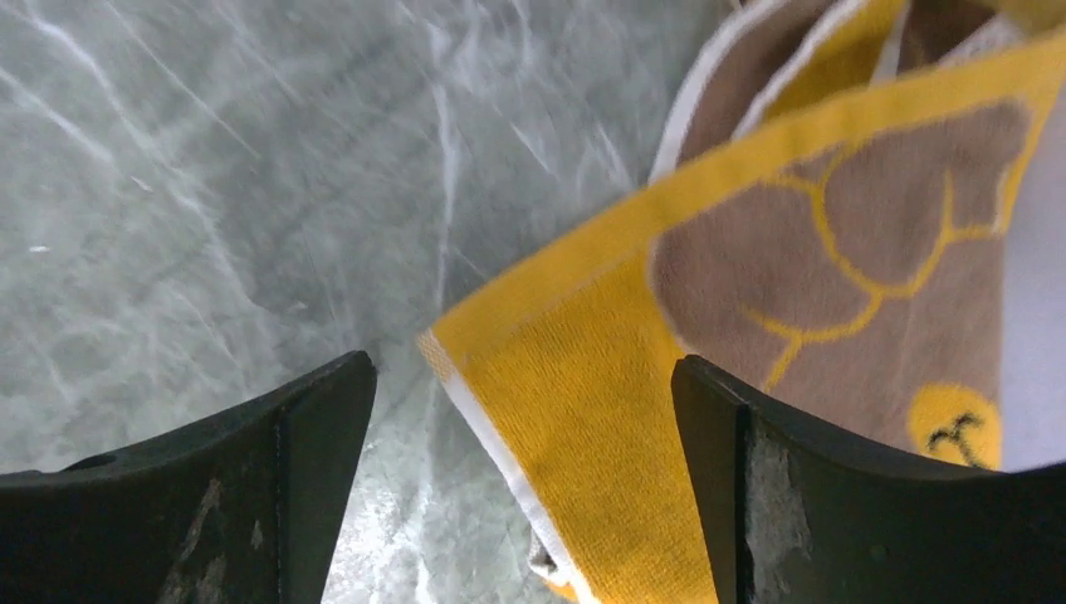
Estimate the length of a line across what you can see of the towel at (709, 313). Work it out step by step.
Actual span: about 19.0 cm
Edge pixels: (471, 427), (1028, 161)
Apparent span = sqrt((1028 - 471)^2 + (427 - 161)^2) = 617 px
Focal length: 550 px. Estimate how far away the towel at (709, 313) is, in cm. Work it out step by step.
Depth = focal length * actual span / apparent span = 550 * 19.0 / 617 = 16.9 cm
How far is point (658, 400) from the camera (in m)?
0.161
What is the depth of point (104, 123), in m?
0.127
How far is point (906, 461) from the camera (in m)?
0.074
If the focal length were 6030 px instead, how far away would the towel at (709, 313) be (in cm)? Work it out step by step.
Depth = focal length * actual span / apparent span = 6030 * 19.0 / 617 = 185.7 cm
